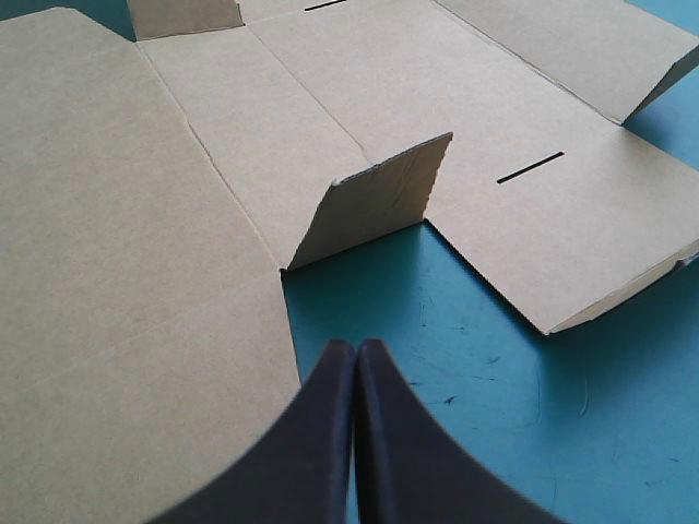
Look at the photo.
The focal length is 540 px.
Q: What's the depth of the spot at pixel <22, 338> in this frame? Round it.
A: 28 cm
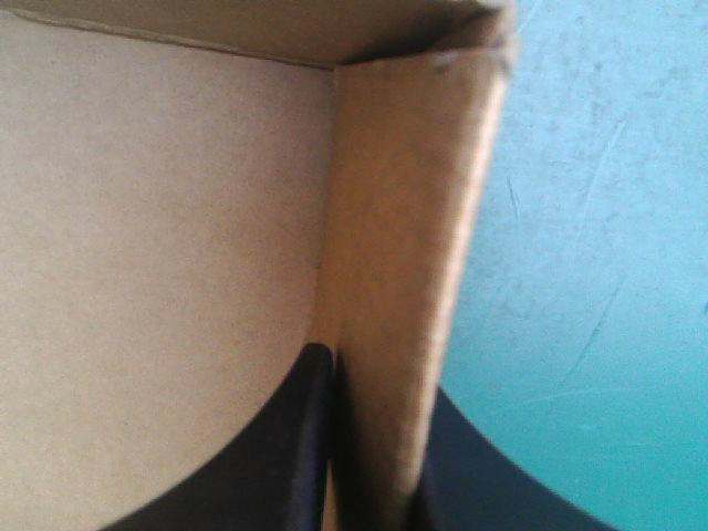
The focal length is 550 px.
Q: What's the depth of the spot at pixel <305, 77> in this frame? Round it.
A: 15 cm
